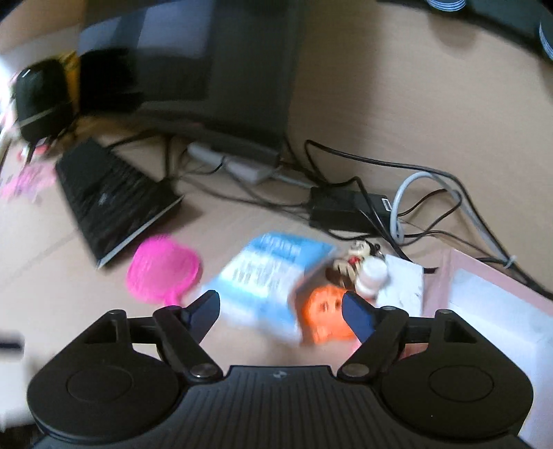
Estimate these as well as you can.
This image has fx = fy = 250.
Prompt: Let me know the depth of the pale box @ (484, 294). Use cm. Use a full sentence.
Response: The photo places the pale box @ (484, 294) at a depth of 17.8 centimeters.

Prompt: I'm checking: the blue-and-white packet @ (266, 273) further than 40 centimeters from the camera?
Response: Nope.

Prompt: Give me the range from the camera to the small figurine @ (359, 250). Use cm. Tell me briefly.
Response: The scene depth at the small figurine @ (359, 250) is 24.3 centimeters.

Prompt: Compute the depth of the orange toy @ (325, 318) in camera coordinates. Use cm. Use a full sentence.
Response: In camera coordinates, the orange toy @ (325, 318) has a depth of 18.2 centimeters.

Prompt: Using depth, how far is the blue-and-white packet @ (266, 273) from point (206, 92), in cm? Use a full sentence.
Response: A straight line from the blue-and-white packet @ (266, 273) to point (206, 92) would be 21.5 centimeters long.

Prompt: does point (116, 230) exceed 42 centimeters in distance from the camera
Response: Nope.

